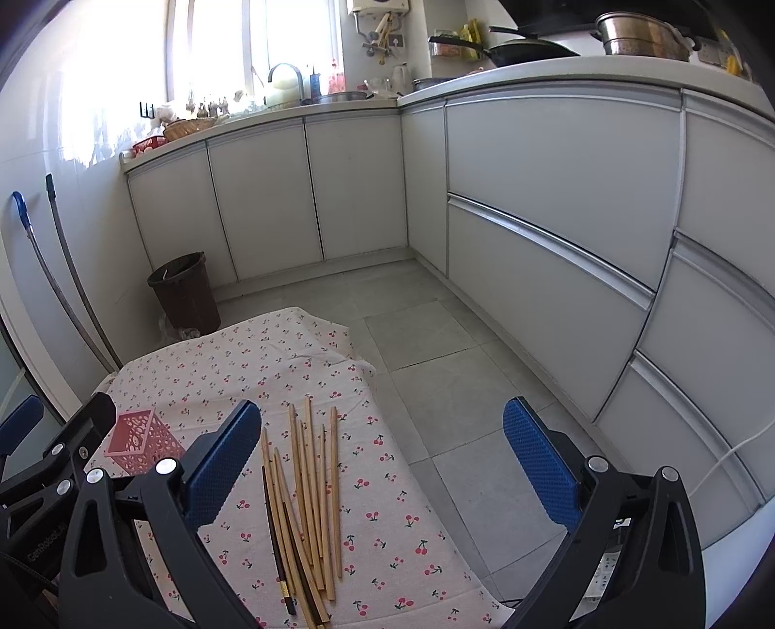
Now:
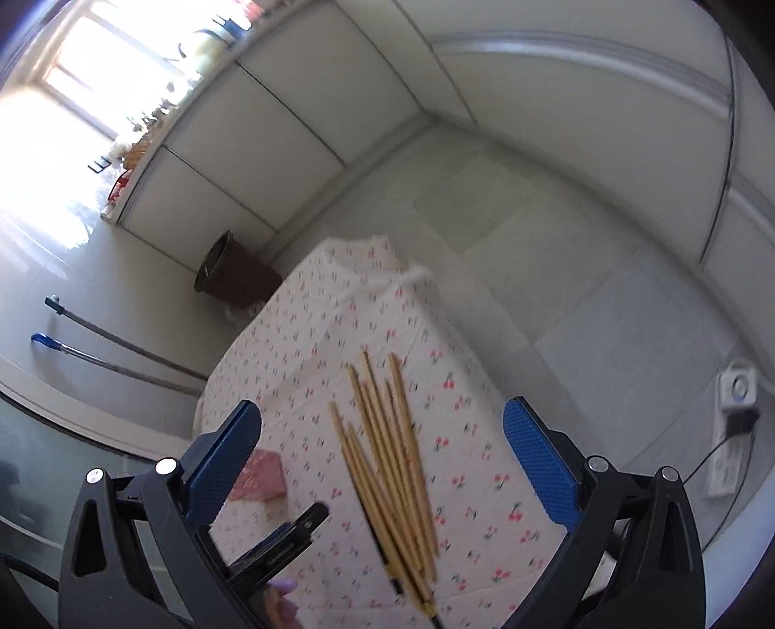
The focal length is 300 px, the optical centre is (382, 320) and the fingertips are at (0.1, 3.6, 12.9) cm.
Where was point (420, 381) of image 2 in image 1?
[353, 435]
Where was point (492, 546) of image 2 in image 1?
[397, 575]
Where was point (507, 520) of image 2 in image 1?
[413, 554]
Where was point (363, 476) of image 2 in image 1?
[278, 495]
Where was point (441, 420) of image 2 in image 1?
[366, 466]
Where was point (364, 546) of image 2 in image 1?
[261, 561]
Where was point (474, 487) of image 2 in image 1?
[386, 523]
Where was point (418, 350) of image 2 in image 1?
[358, 412]
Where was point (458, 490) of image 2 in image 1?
[371, 523]
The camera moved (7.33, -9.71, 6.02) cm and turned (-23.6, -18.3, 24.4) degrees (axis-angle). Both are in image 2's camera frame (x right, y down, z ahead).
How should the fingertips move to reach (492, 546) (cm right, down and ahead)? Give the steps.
Same point in image 1: (397, 575)
Lens distortion: noticeable, but triangulation still works here
Corrected for the turn = (397, 575) rotated by (23.6, 18.3, -24.4) degrees = (555, 385)
Parallax in y = 385 - 546 = -161 px
Pixels from centre = 385 - 320 = 65 px
Depth = (focal length · move down - pixels from centre · move ahead) / parallax = (300 · (-9.71) - 65 · 6.02) / (-161) = (-2913 - 391.3) / (-161) = -3304.3 / (-161) = 20.5 cm
Right of the camera ≈ 10.3 cm
Down from the camera ≈ 21.1 cm
Offset = (right, down, depth) - fingertips = (10.3, 21.1, 20.5) - (0.1, 3.6, 12.9) = (10.2, 17.5, 7.6) cm
Between the fingers? no
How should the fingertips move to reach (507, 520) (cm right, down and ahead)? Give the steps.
Same point in image 1: (413, 554)
Lens distortion: noticeable, but triangulation still works here
Corrected for the turn = (413, 554) rotated by (23.6, 18.3, -24.4) degrees = (565, 367)
Parallax in y = 367 - 520 = -153 px
Pixels from centre = 367 - 320 = 47 px
Depth = (focal length · move down - pixels from centre · move ahead) / parallax = (300 · (-9.71) - 47 · 6.02) / (-153) = (-2913 - 282.94) / (-153) = -3195.94 / (-153) = 20.9 cm
Right of the camera ≈ 11.4 cm
Down from the camera ≈ 18.3 cm
Offset = (right, down, depth) - fingertips = (11.4, 18.3, 20.9) - (0.1, 3.6, 12.9) = (11.3, 14.7, 8.0) cm
Between the fingers? no
